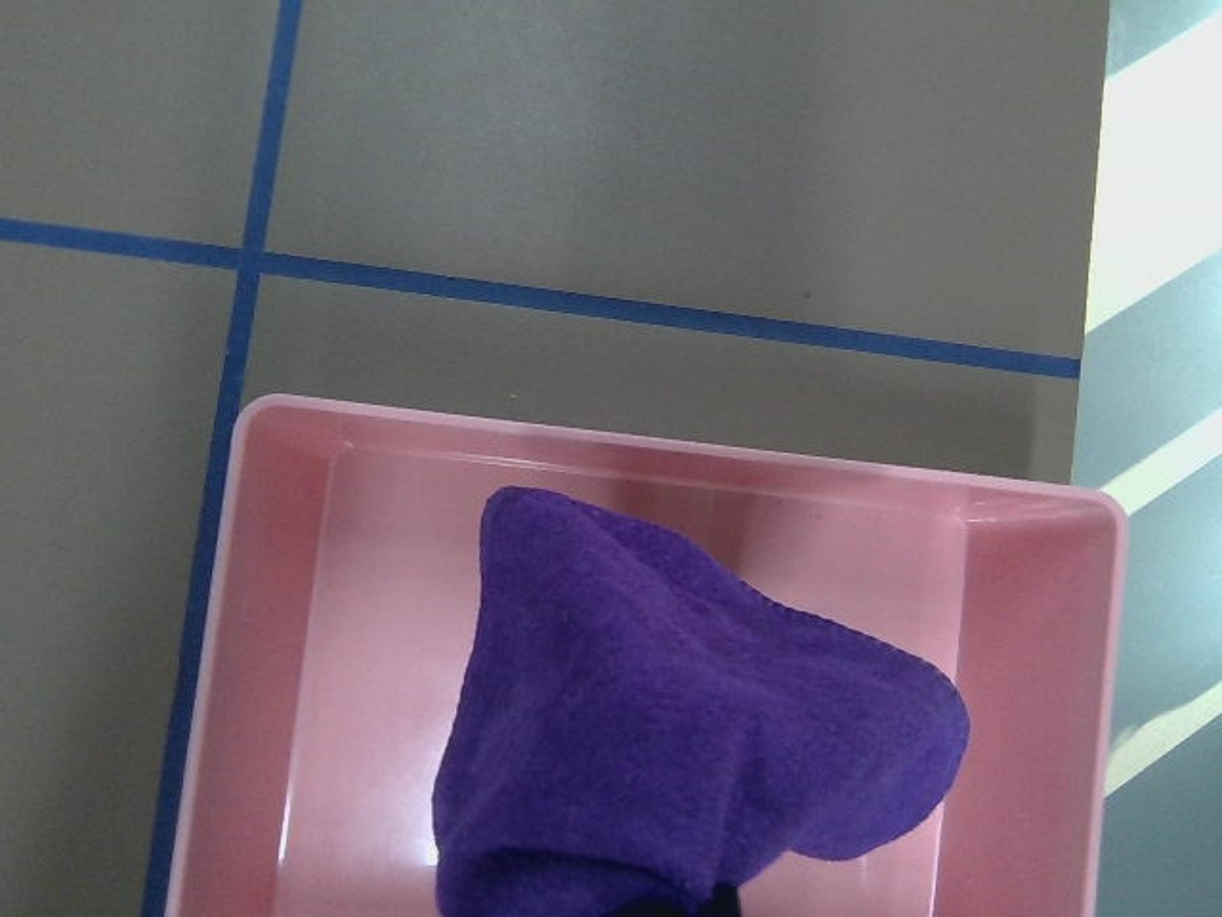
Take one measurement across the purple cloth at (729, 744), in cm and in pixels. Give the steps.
Physical span ≈ 11.9 cm
Edges: (461, 697), (952, 784)
Apparent span = √((952 − 461)² + (784 − 697)²) = 499 px
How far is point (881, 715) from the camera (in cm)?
18.3
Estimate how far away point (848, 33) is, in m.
0.439
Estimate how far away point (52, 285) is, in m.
0.401
